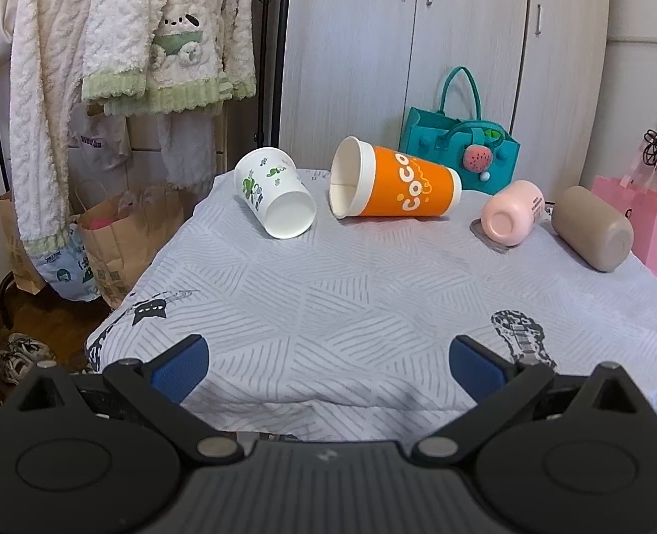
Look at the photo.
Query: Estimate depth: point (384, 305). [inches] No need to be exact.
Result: It's 11 inches away.
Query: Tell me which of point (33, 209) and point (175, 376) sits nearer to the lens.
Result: That's point (175, 376).
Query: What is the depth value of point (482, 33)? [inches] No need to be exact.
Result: Point (482, 33) sits about 34 inches away.
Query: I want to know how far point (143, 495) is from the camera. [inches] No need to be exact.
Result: 2 inches or so.
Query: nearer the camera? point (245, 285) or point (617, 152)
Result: I'd say point (245, 285).
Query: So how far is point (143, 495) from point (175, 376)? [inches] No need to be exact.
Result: roughly 3 inches
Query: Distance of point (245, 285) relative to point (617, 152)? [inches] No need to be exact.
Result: It comes to 50 inches.
